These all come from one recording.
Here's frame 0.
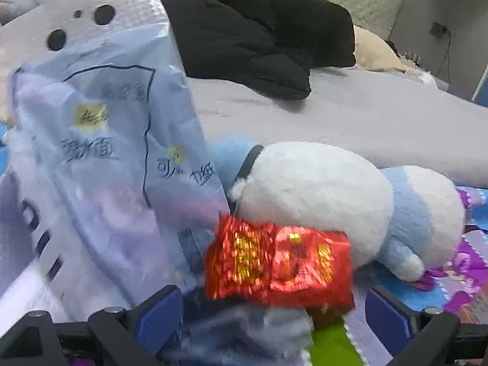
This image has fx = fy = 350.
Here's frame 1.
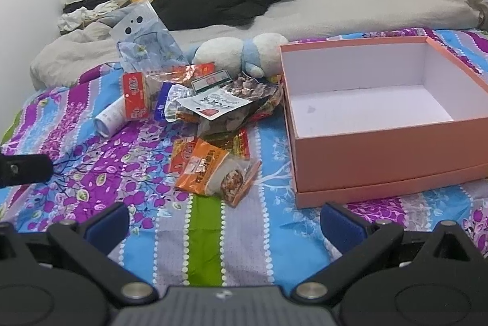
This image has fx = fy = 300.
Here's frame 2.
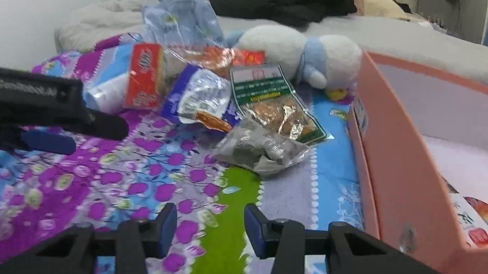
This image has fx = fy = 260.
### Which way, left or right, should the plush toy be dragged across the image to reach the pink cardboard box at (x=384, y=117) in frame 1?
right

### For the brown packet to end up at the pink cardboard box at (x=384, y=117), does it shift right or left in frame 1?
right

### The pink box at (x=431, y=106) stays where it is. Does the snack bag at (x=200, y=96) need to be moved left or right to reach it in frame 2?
right

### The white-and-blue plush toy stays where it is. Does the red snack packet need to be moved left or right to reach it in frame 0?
right

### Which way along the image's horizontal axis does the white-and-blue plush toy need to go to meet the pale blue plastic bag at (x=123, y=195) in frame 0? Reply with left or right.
left

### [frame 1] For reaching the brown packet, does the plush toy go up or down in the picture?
down

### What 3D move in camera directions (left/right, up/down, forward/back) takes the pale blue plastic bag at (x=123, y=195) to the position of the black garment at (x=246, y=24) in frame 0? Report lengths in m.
right 0.051 m; up 0.310 m; forward 0.324 m

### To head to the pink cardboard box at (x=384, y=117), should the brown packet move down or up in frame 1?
up

